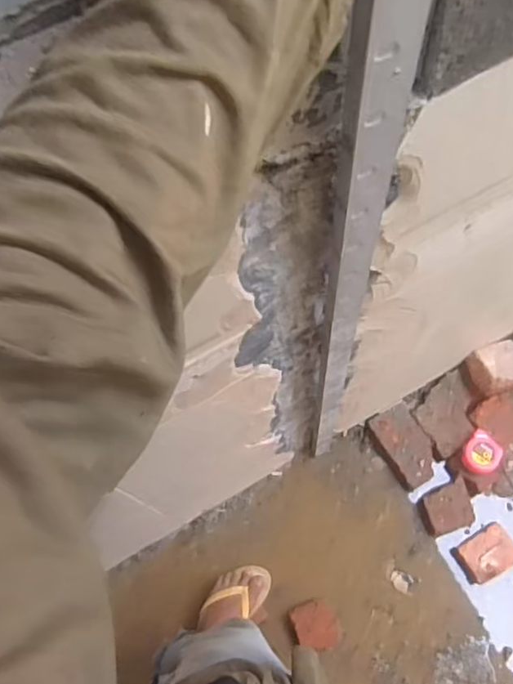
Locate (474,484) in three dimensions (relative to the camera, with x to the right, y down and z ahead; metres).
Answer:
(0.508, 0.330, 1.312)

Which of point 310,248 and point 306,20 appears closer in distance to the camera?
point 306,20

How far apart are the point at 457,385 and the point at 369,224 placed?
932 mm

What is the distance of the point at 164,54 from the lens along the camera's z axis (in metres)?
0.243

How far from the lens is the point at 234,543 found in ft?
4.356

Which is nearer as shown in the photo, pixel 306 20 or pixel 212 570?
pixel 306 20

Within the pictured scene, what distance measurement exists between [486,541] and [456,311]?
1.919ft

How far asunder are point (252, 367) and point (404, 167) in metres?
0.299

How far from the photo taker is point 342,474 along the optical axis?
4.428ft

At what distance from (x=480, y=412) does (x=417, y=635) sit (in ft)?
1.745

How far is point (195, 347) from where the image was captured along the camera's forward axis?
60.2 cm

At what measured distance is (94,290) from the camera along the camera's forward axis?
0.787ft

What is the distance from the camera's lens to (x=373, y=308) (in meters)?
0.788

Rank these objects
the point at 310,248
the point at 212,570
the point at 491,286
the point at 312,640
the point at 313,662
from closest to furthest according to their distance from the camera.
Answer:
1. the point at 313,662
2. the point at 310,248
3. the point at 491,286
4. the point at 312,640
5. the point at 212,570

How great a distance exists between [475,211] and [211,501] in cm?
85.9

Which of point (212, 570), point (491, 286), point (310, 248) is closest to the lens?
point (310, 248)

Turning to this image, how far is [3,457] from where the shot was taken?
0.194 meters

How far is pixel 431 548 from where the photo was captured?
4.127 feet

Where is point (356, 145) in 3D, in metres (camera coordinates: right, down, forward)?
(0.071, -0.129, 0.446)

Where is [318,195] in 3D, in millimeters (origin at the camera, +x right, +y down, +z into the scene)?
(55, -116, 538)

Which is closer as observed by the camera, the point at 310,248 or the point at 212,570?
the point at 310,248

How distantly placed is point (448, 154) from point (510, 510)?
3.308 ft

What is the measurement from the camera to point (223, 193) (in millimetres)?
284
